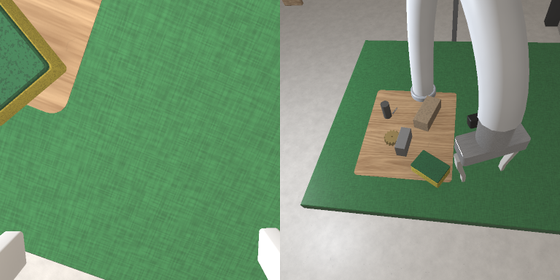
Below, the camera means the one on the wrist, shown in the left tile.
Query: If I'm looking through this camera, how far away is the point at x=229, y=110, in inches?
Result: 8.2 inches
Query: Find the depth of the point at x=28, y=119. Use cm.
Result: 22.1 centimetres
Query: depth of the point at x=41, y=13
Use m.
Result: 0.207 metres
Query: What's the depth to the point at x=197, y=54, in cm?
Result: 20.3 centimetres
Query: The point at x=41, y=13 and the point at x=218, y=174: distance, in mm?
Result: 154 millimetres
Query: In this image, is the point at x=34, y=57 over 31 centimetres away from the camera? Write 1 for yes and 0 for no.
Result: 0
